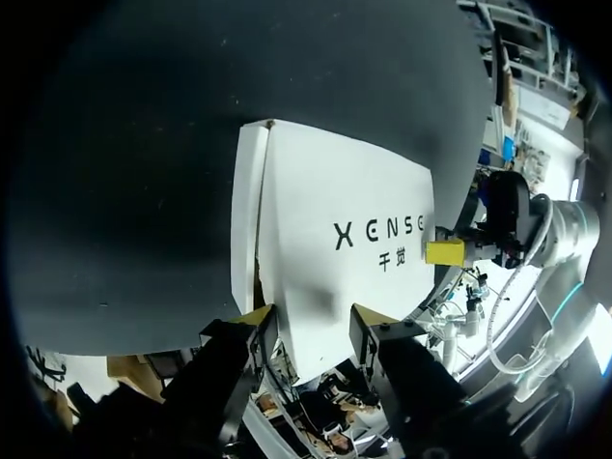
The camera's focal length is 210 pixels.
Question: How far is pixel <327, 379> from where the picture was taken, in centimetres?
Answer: I'd estimate 246.7 cm.

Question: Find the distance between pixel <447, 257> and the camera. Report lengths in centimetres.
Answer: It's roughly 15.5 cm from the lens.

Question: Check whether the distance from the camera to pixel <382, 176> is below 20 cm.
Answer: Yes.

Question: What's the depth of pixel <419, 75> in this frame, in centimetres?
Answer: Depth: 16.8 cm.

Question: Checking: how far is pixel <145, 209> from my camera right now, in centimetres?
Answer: 9.9 cm, roughly.

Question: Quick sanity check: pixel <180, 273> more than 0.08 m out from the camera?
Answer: Yes.

